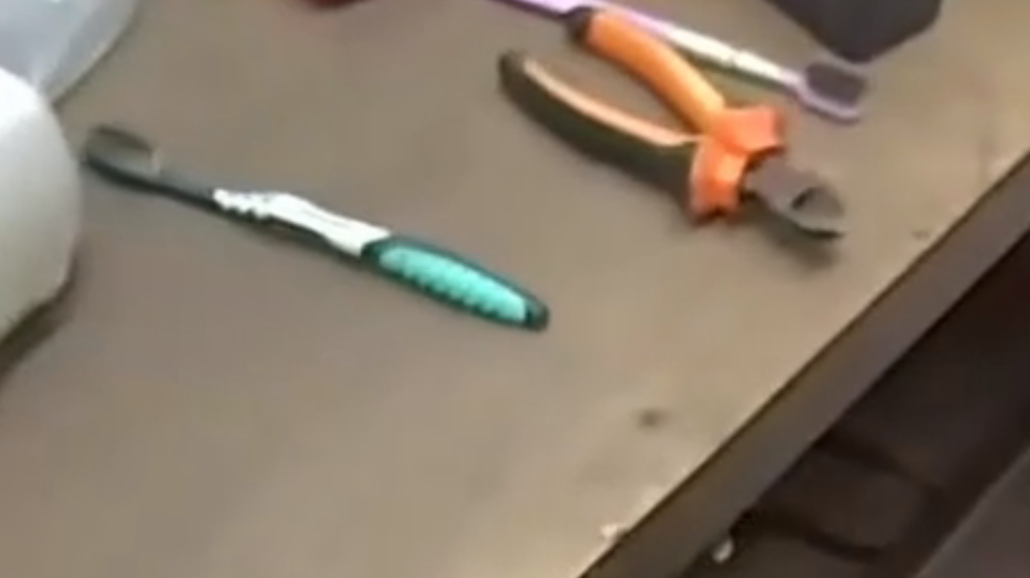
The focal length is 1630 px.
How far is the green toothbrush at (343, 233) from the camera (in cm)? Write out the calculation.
Edges: (83, 142), (548, 317)
Actual span parallel to the image plane: about 17.4 cm
Span in pixels = sqrt((548 - 83)^2 + (317 - 142)^2) = 497 px
Distance = focal length * actual span / span in pixels = 1630 * 17.4 / 497 = 57.1 cm
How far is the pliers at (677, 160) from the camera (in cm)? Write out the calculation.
Edges: (511, 52), (827, 239)
Actual span parallel to the image plane: about 13.8 cm
Span in pixels = sqrt((827 - 511)^2 + (239 - 52)^2) = 367 px
Distance = focal length * actual span / span in pixels = 1630 * 13.8 / 367 = 61.3 cm
